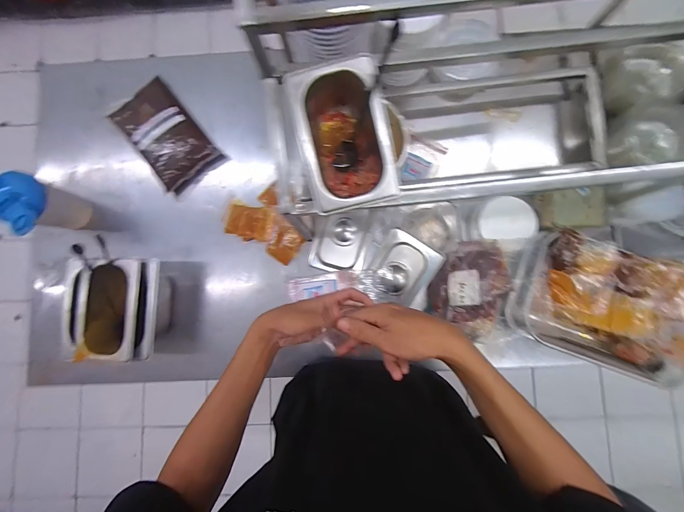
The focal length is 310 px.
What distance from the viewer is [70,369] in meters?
0.54

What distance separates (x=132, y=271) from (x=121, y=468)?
1.57 metres

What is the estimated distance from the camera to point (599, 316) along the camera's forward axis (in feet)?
1.75

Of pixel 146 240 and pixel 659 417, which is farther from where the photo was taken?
pixel 659 417

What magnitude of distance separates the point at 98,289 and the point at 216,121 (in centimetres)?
40.6

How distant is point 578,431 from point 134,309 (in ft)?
5.88

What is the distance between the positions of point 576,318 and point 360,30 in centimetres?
60.8

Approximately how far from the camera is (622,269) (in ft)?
1.79

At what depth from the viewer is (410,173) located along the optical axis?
612mm

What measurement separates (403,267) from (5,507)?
2.25 meters

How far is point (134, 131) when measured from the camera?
622mm

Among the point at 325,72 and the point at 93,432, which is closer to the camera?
the point at 325,72

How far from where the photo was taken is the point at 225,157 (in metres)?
0.66

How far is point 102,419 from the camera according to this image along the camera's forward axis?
1441 mm

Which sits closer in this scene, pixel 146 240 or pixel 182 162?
pixel 182 162

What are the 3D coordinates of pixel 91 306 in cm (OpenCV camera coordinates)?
(-43.4, 8.8, 53.8)

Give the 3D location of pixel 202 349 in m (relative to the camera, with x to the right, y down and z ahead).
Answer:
(-0.292, 0.196, 0.646)

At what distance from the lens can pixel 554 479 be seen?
31.3 cm

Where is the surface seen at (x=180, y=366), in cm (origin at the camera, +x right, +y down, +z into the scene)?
(-32.5, 22.2, 62.2)

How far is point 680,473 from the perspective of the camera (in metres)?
1.31

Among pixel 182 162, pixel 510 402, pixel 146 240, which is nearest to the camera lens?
pixel 510 402

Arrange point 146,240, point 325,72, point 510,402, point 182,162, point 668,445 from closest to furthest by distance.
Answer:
point 510,402, point 325,72, point 182,162, point 146,240, point 668,445

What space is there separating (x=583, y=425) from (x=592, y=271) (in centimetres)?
129.5
